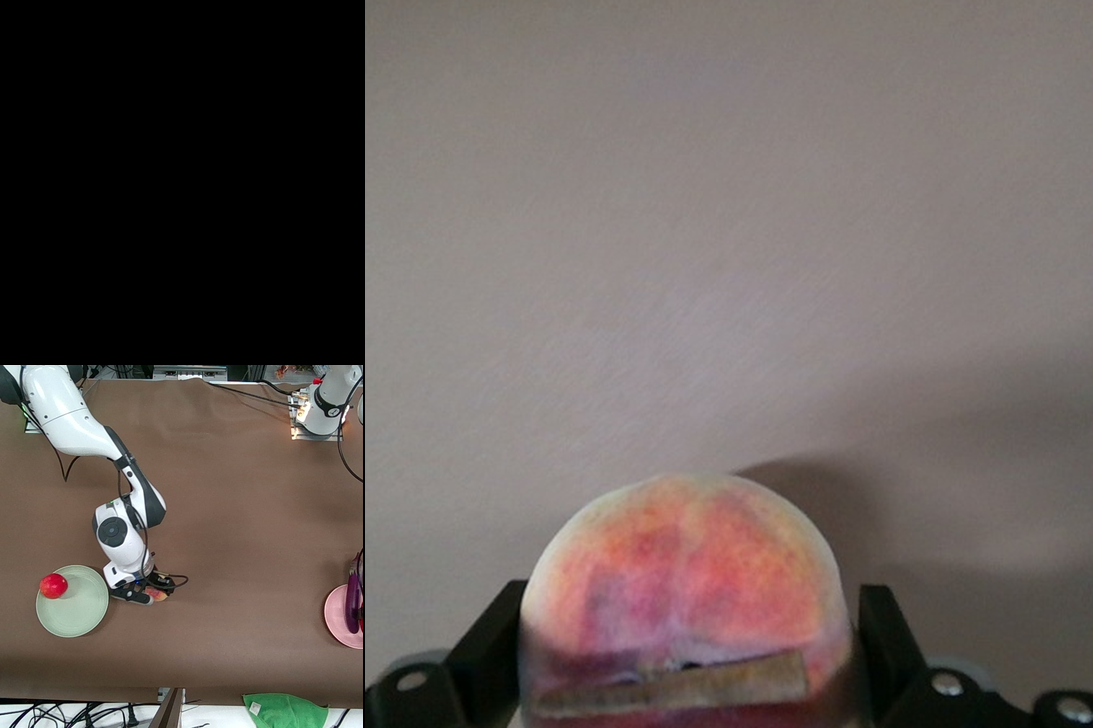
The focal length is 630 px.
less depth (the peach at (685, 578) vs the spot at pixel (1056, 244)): the peach at (685, 578)
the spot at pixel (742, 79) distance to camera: 7.5 inches
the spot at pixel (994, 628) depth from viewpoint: 6.7 inches
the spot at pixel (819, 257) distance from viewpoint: 7.2 inches
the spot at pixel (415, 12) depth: 8.7 inches
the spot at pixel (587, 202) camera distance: 8.0 inches
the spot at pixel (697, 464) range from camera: 7.6 inches
